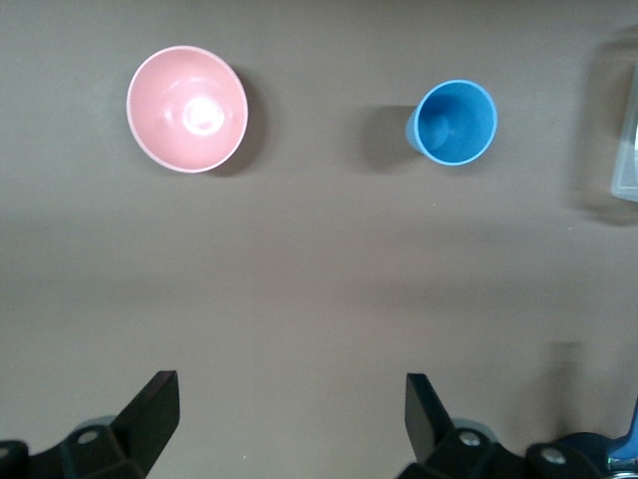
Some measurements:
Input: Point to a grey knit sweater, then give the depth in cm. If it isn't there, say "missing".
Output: missing
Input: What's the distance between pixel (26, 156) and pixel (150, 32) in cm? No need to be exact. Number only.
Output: 23
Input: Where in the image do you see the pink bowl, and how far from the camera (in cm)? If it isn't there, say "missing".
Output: (186, 108), 47 centimetres
